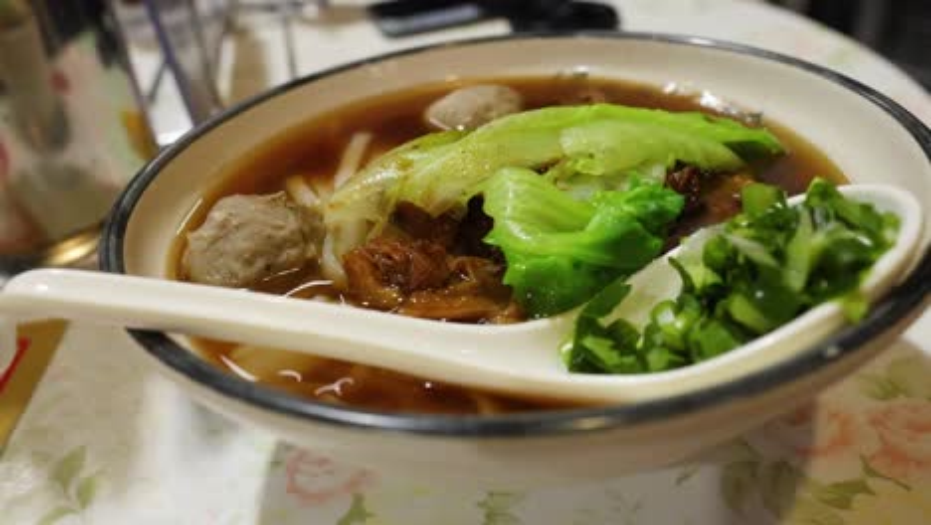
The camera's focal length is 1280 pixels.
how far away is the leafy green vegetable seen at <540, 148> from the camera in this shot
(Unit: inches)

13 in

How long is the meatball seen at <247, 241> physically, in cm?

3 cm

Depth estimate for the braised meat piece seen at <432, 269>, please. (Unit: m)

0.32 m

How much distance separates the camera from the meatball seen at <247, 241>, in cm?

32 cm

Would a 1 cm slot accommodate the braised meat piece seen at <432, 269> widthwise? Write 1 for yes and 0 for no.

0

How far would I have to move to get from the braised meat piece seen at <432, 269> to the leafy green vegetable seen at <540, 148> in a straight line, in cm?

5 cm

